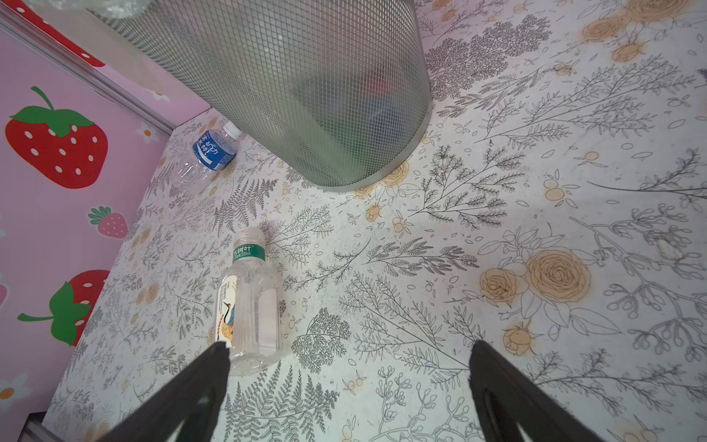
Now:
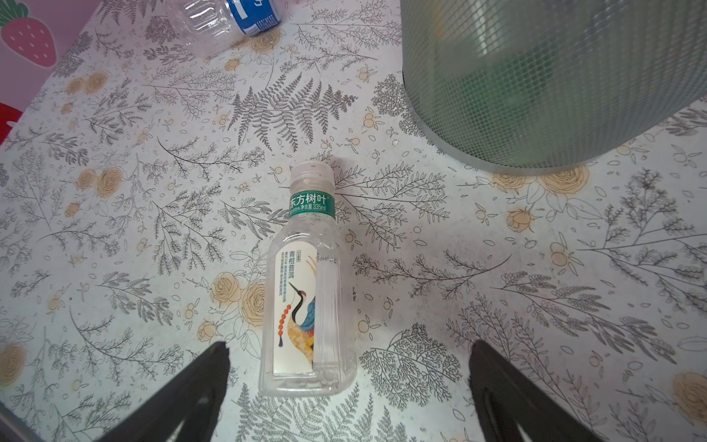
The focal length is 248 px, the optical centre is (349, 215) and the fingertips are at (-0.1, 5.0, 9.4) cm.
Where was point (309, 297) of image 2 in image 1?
[232, 305]
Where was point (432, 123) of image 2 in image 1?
[309, 178]
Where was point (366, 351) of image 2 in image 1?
[294, 340]
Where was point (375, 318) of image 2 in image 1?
[298, 315]
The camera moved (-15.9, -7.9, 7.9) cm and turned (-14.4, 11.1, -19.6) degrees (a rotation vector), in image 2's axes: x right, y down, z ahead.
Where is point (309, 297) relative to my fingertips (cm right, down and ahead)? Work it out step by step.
Match in image 1: (232, 305)
Lens distortion: small
Corrected for the turn = (232, 305) rotated by (14.4, -11.1, 19.6) degrees = (158, 191)
Disparity in x = 158 - 309 = -151 px
Pixels from centre = 158 - 349 = -191 px
Depth = (focal length · move right - pixels from centre · move ahead) / disparity = (248 · (-15.9) - (-191) · 7.9) / (-151) = (-3943.2 - (-1508.9)) / (-151) = -2434.3 / (-151) = 16.1 cm
Right of the camera ≈ -2.6 cm
Down from the camera ≈ 5.0 cm
From the fingertips = (right, down, depth) - fingertips = (-2.6, 5.0, 16.1) - (-0.1, 5.0, 9.4) = (-2.5, 0.0, 6.7) cm
If I closed now, would that point be between the fingertips? no
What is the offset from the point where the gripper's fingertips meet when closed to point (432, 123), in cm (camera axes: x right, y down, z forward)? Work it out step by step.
Match in image 1: (309, 178)
Lens distortion: small
Corrected for the turn = (309, 178) rotated by (14.4, -11.1, 19.6) degrees = (281, 86)
Disparity in x = 281 - 432 = -151 px
Pixels from centre = 281 - 349 = -68 px
Depth = (focal length · move right - pixels from centre · move ahead) / disparity = (248 · (-15.9) - (-68) · 7.9) / (-151) = (-3943.2 - (-537.2)) / (-151) = -3406 / (-151) = 22.6 cm
Right of the camera ≈ 7.5 cm
Down from the camera ≈ -7.8 cm
From the fingertips = (right, down, depth) - fingertips = (7.5, -7.8, 22.6) - (-0.1, 5.0, 9.4) = (7.6, -12.8, 13.2) cm
If I closed now, would that point be between the fingertips? no
